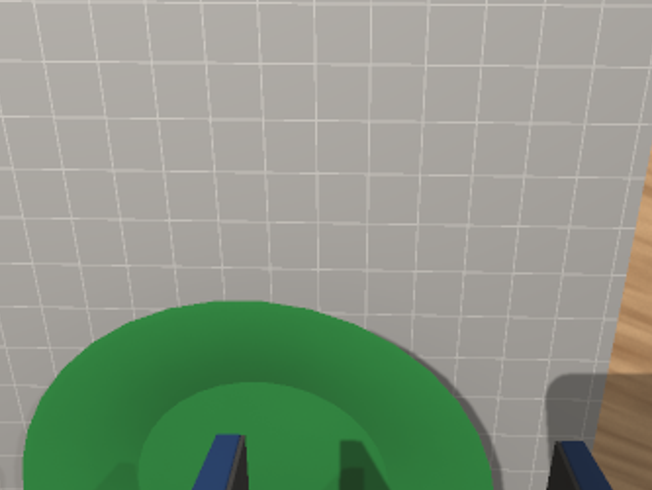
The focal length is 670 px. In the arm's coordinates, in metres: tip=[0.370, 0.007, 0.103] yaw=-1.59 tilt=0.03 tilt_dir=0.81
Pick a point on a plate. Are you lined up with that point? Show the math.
Plate: pixel (322, 465)
Going straight down, the gripper lands at: (392, 356)
Gap right in the image ≈ -0.021 m
Gap up in the image ≈ -0.049 m
Image right, in the arm's axes = (cos(yaw), sin(yaw)) = (cos(-1.59), sin(-1.59)) = (-0.019, -1.000)
Image up, in the arm's axes = (-sin(yaw), cos(yaw)) = (1.000, -0.019)
Move = gap right · image right + gap up · image up = -0.021 · (-0.019, -1.000) + (-0.049) · (1.000, -0.019) = (-0.049, 0.022) m
Target = tip + move = (0.370, 0.007) + (-0.049, 0.022) = (0.321, 0.029) m
Length of the move = √((-0.049)² + 0.022²) = 0.054 m
Lined up (within 0.02 m)? 0.054 ≥ 0.02, so no
